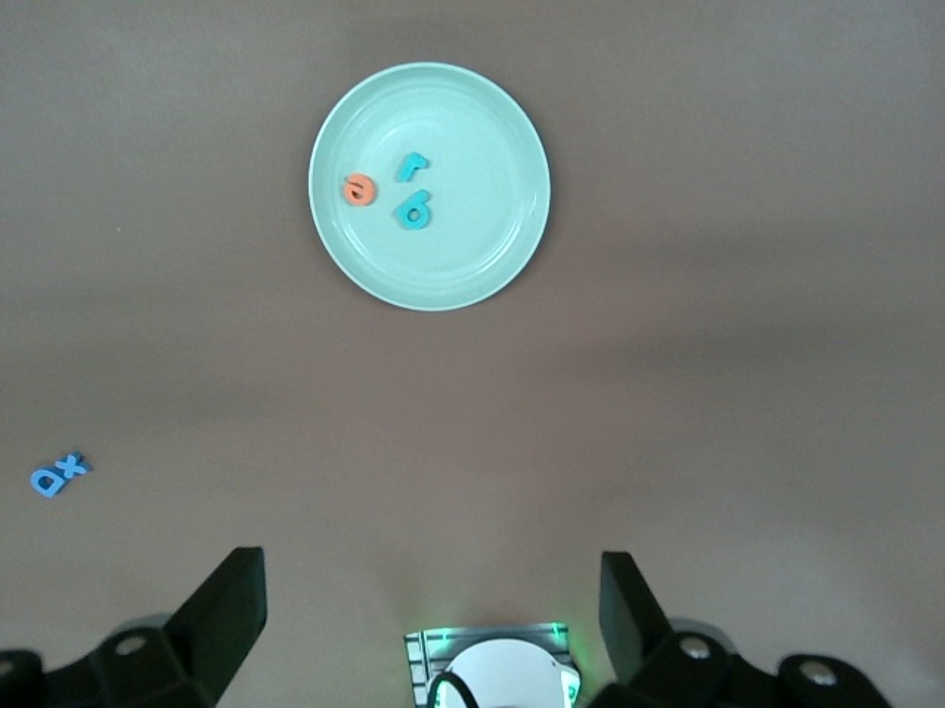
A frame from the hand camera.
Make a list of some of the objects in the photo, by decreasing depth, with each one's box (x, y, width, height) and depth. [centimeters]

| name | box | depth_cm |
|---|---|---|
| blue plastic letter | [31, 468, 35, 29] | 58.9 |
| blue plastic letter | [55, 451, 37, 28] | 58.2 |
| blue plastic letter | [396, 190, 35, 40] | 49.6 |
| blue plastic letter | [397, 152, 31, 31] | 47.5 |
| light turquoise plate | [309, 63, 242, 248] | 47.1 |

